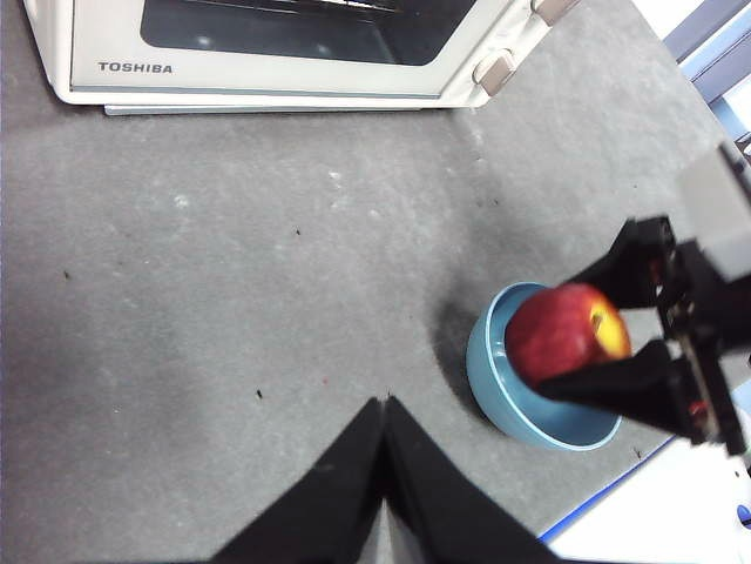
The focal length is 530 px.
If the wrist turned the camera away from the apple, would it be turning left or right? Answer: left
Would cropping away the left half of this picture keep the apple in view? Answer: yes
